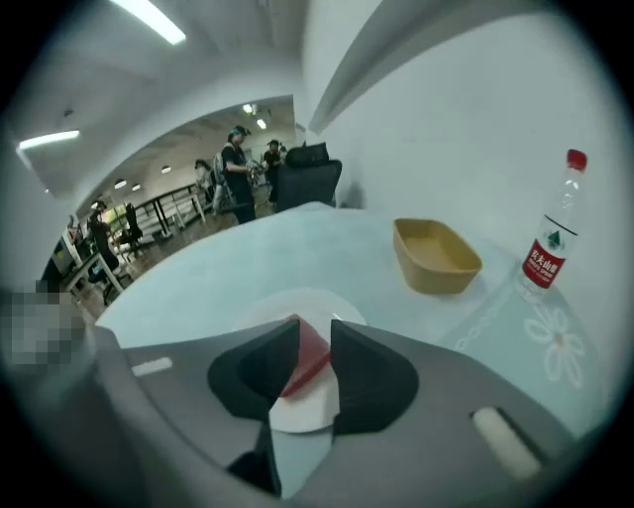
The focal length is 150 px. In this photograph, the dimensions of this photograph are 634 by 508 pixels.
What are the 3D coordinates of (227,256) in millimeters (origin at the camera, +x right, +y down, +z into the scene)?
(-211, 13, 320)

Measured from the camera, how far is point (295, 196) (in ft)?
3.522

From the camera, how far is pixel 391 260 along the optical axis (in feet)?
0.821

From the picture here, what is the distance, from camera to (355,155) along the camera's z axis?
1.035 metres

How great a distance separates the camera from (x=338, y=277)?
233 mm

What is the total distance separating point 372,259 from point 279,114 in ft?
19.201

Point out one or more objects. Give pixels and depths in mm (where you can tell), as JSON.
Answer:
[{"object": "plate", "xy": [275, 306], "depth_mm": 188}, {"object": "meat", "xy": [305, 360]}]

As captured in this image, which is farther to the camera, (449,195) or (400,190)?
(400,190)

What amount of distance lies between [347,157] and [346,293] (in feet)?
4.417

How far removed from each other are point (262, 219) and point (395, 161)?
667mm

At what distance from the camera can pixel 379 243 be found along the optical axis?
300mm

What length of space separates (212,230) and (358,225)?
3206 millimetres

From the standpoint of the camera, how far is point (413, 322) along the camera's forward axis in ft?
0.495

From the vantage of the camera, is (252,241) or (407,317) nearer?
(407,317)

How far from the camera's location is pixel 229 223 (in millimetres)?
2811

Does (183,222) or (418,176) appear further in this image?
(183,222)

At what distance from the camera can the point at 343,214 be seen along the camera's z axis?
0.456 m

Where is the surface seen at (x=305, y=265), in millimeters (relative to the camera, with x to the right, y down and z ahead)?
(-21, 26, 266)
